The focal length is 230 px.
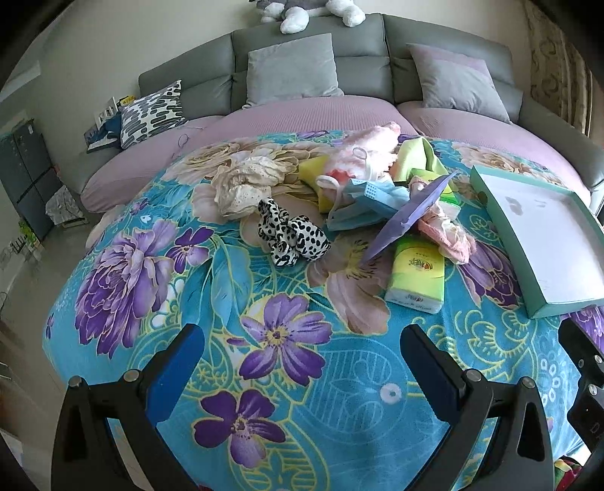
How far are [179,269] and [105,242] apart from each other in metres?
0.214

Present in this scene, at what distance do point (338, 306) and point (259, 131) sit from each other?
1.734ft

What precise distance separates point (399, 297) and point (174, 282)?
0.216m

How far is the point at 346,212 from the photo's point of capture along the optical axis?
0.696 feet

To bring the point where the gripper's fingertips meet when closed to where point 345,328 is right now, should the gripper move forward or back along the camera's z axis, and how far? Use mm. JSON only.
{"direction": "forward", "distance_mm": 37}

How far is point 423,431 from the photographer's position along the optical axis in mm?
105

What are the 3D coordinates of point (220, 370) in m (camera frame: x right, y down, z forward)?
(-0.062, 0.085, 0.157)

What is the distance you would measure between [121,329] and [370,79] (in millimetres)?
1159

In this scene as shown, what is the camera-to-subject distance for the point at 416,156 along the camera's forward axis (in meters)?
0.248

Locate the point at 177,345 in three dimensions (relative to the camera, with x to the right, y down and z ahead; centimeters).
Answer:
(-5.3, 3.7, 8.5)

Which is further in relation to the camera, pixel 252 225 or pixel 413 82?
pixel 413 82

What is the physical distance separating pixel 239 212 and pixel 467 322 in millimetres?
256

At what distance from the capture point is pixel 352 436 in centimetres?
11.3

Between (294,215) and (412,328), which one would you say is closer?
(412,328)

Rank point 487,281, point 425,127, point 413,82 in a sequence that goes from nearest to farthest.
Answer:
point 487,281
point 425,127
point 413,82

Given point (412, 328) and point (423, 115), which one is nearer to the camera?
point (412, 328)

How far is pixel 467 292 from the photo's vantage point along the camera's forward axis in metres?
0.170

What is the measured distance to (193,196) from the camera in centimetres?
32.2

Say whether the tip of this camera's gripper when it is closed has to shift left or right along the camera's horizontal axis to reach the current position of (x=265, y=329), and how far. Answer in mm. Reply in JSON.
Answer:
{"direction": "left", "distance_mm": 28}

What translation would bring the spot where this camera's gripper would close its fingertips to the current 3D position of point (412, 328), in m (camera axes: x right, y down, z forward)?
(0.052, -0.003, -0.035)

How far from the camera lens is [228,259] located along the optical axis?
0.233 m

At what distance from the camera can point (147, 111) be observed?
2.700 feet

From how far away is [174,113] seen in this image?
89.2 cm

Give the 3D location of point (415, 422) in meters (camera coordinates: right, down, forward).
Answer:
(0.075, 0.106, 0.110)

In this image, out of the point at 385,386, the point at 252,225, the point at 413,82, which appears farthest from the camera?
the point at 413,82

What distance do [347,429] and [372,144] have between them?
269mm

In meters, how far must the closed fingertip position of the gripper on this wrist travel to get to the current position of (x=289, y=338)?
0.047
